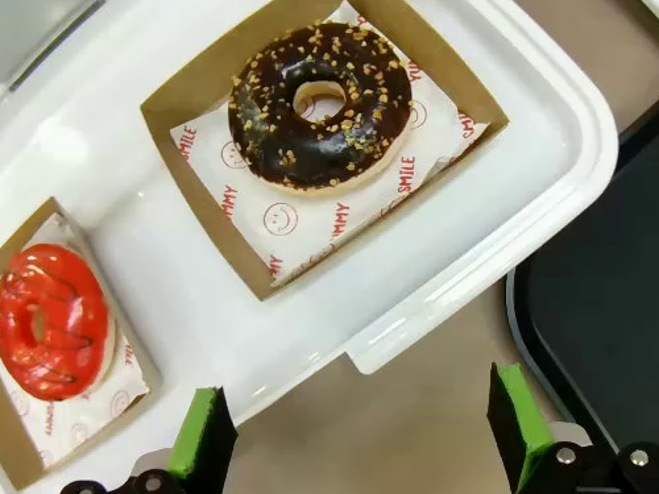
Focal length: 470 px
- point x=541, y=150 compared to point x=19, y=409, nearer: Point x=541, y=150.
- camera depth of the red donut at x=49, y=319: 22cm.
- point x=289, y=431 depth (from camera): 24cm.
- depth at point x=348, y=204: 24cm.
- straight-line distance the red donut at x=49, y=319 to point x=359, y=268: 17cm.
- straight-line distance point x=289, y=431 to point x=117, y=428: 10cm.
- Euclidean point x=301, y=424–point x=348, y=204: 12cm.
